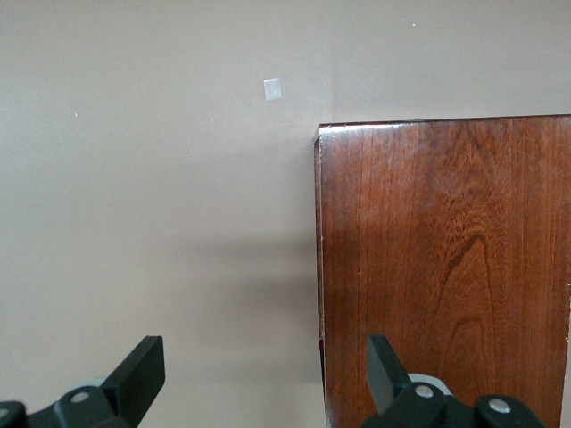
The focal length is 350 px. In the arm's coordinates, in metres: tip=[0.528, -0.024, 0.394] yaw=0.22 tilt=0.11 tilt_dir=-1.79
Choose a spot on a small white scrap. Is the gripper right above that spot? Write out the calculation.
Small white scrap: at (272, 88)
Going straight down, the gripper lands at: (293, 210)
Offset right in the picture ~ -0.030 m
Offset up in the picture ~ 0.188 m
Picture right, in the arm's axes = (cos(yaw), sin(yaw)) = (cos(0.22), sin(0.22)) = (0.976, 0.218)
Picture up, in the arm's axes = (-sin(yaw), cos(yaw)) = (-0.218, 0.976)
Move = offset right * picture right + offset up * picture up = -0.030 * (0.976, 0.218) + 0.188 * (-0.218, 0.976) = (-0.070, 0.177) m
Target = tip + move = (0.528, -0.024) + (-0.070, 0.177) = (0.458, 0.153) m
Length of the move = sqrt((-0.070)**2 + 0.177**2) = 0.190 m
Lined up (within 0.02 m)? 0.190 >= 0.02, so no
